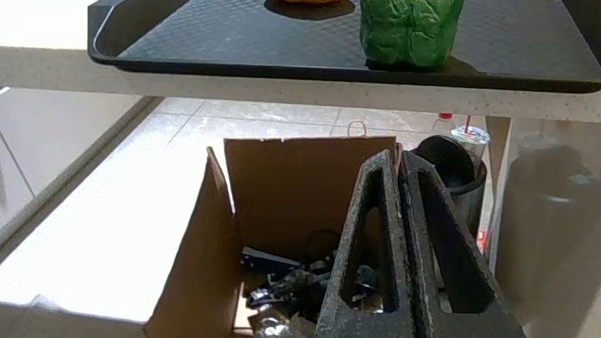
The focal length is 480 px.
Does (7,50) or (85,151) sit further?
(85,151)

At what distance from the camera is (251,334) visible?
45.77 inches

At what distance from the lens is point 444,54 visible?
354 millimetres

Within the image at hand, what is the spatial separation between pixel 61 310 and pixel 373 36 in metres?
1.265

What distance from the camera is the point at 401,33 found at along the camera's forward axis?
341 millimetres

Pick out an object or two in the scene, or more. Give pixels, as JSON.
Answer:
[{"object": "black tray", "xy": [190, 25]}]

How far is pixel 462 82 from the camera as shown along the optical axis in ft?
1.129

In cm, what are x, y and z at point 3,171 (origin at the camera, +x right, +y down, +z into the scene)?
(-86.9, 0.9, 151.0)

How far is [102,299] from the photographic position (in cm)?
132.4

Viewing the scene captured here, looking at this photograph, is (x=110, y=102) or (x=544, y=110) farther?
(x=110, y=102)

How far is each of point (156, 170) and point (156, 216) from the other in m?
0.288

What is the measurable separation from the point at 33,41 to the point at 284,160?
29.18 inches

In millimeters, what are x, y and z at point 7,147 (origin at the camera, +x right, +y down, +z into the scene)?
(-867, -64, 1529)

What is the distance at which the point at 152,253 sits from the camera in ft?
4.772

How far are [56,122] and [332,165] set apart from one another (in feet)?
3.557

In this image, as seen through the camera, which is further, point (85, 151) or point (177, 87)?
point (85, 151)

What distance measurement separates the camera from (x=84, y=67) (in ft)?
1.428

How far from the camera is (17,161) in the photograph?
156.5 centimetres
